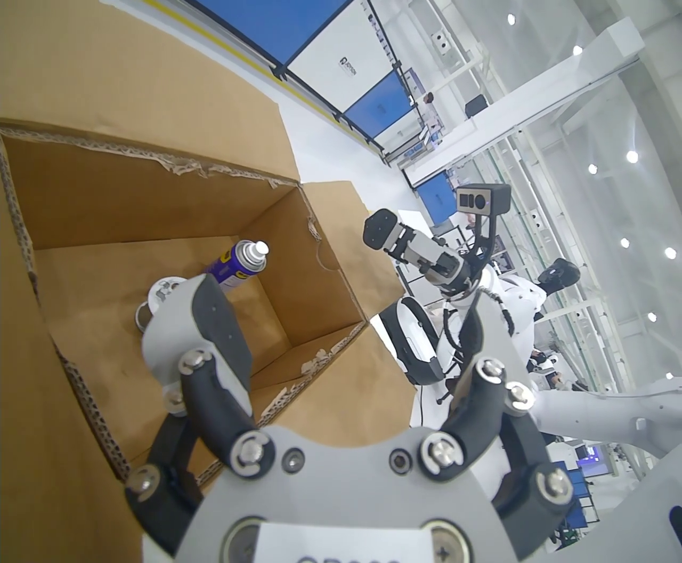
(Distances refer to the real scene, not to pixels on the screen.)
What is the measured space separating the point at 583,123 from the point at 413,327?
18.860 feet

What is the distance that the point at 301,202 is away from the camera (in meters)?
0.38

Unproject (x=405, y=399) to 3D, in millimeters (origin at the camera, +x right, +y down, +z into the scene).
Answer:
(76, 156, 333)

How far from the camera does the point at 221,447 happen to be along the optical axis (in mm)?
62

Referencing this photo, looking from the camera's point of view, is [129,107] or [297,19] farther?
[297,19]

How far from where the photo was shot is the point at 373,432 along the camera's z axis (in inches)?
10.03

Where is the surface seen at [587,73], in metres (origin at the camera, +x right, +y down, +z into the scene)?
(3.493, -3.048, 3.267)

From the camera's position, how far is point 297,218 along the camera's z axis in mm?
385

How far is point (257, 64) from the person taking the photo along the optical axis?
2.27 meters

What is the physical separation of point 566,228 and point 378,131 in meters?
4.44

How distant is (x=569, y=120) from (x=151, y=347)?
709.4 cm

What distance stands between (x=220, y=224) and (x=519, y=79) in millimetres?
6580

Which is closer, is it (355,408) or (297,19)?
(355,408)

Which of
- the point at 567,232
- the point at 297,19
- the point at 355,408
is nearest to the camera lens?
the point at 355,408

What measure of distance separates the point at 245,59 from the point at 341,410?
2941 millimetres

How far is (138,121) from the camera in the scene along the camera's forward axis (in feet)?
0.61

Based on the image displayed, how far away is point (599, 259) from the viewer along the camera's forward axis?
503.2 centimetres

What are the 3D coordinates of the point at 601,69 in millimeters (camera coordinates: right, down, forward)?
(3586, -3017, 3102)

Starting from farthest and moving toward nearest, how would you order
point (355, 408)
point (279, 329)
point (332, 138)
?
point (332, 138) > point (279, 329) > point (355, 408)

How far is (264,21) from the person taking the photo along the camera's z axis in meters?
1.98

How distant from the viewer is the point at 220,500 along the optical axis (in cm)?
5.2

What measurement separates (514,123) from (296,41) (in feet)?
13.39

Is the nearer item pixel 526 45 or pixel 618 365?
pixel 526 45
